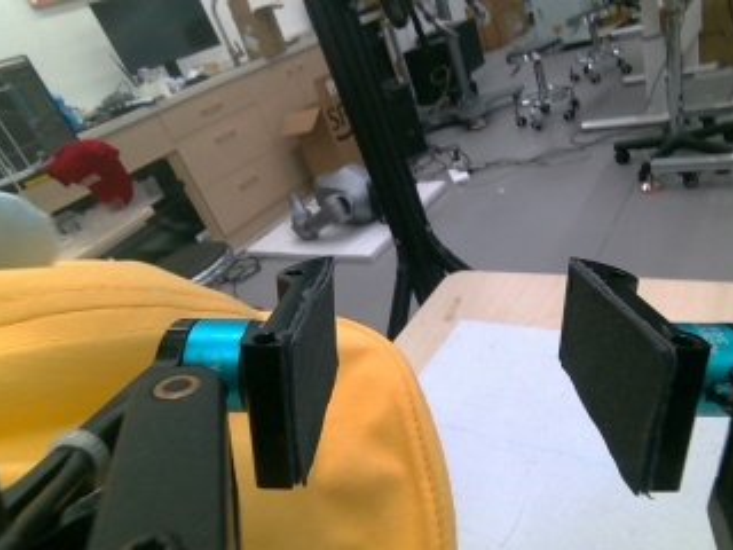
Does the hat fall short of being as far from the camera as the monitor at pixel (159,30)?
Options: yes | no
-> yes
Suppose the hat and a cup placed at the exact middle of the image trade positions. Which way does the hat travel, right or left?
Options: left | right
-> right
